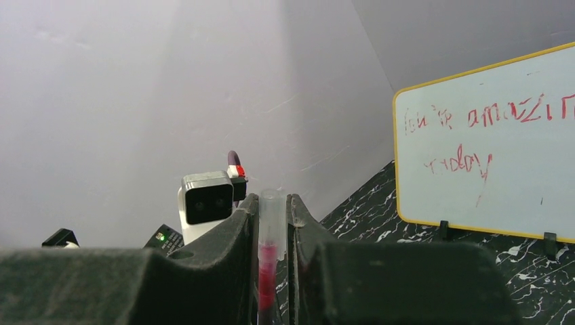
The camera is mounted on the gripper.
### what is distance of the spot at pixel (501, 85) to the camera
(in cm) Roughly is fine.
47

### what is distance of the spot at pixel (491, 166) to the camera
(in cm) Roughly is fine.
48

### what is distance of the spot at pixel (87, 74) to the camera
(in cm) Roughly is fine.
61

